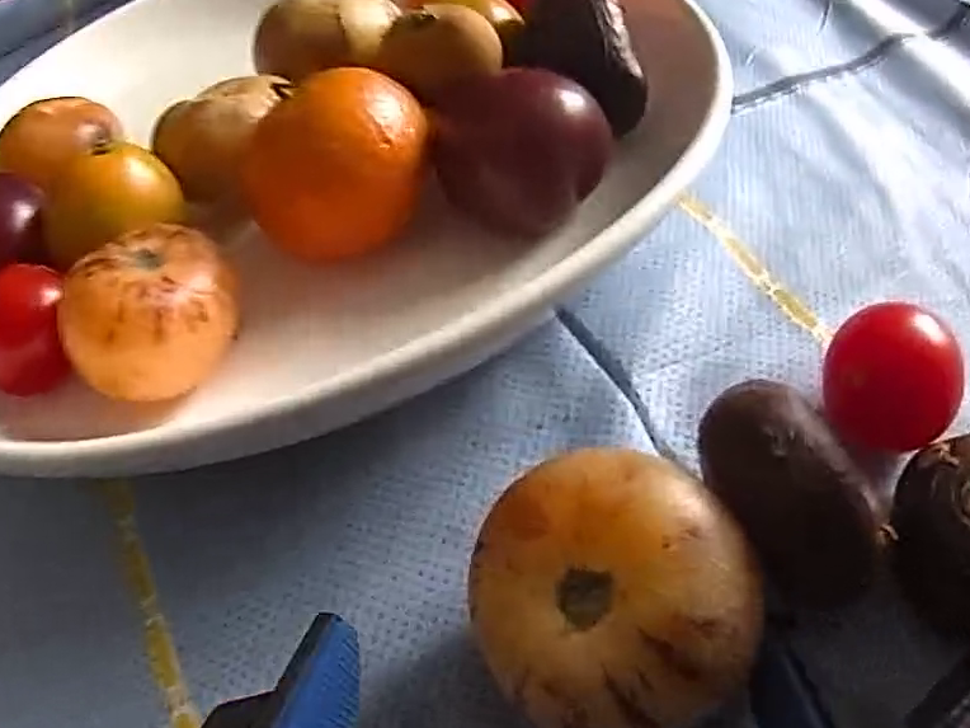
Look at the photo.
Query: Would a gripper moving from the dark oblong fruit at pixel (792,496) to the yellowish round fruit at pixel (615,604) need to go rightward in the frame?
Result: no
Query: Does a tool sliding straight from the yellowish round fruit at pixel (615,604) to the dark oblong fruit at pixel (792,496) move toward the image's left edge?
Result: no
